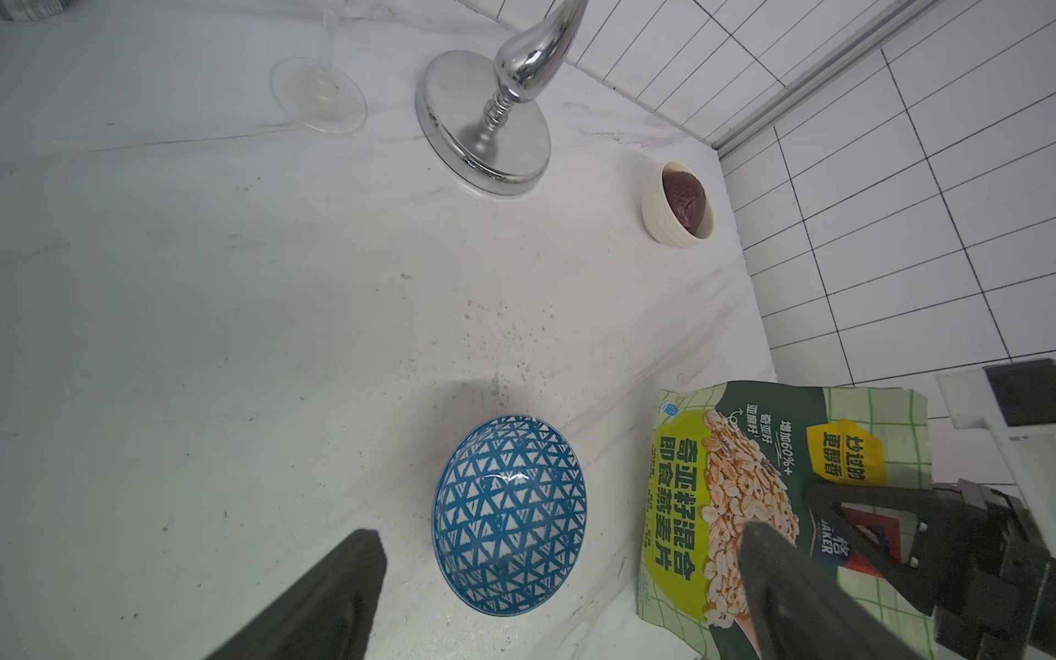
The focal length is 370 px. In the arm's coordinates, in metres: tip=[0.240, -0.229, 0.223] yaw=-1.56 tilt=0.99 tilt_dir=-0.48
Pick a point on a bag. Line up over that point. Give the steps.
Bag: pixel (749, 441)
Where the gripper would land: (367, 504)
Error right in the picture ≈ 0.238 m
Error up in the picture ≈ 0.040 m
Picture right, in the arm's axes = (cos(yaw), sin(yaw)) = (cos(-1.56), sin(-1.56)) = (0.011, -1.000)
Picture up, in the arm's axes = (-sin(yaw), cos(yaw)) = (1.000, 0.011)
Move = error right × picture right + error up × picture up = 0.238 × (0.011, -1.000) + 0.040 × (1.000, 0.011) = (0.043, -0.238) m
Goal = tip + move = (0.240, -0.229) + (0.043, -0.238) = (0.283, -0.467) m
Length of the move = √(0.043² + (-0.238)²) = 0.242 m
Lined up before moving (within 0.02 m)? 0.242 ≥ 0.02, so no
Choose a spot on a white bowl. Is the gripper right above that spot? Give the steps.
White bowl: pixel (665, 230)
Where the gripper would land: (367, 504)
Error right in the picture ≈ 0.301 m
Error up in the picture ≈ 0.298 m
Picture right, in the arm's axes = (cos(yaw), sin(yaw)) = (cos(-1.56), sin(-1.56)) = (0.011, -1.000)
Picture up, in the arm's axes = (-sin(yaw), cos(yaw)) = (1.000, 0.011)
Move = error right × picture right + error up × picture up = 0.301 × (0.011, -1.000) + 0.298 × (1.000, 0.011) = (0.301, -0.298) m
Goal = tip + move = (0.240, -0.229) + (0.301, -0.298) = (0.541, -0.527) m
Length of the move = √(0.301² + (-0.298)²) = 0.424 m
Lined up (within 0.02 m)? 0.424 ≥ 0.02, so no
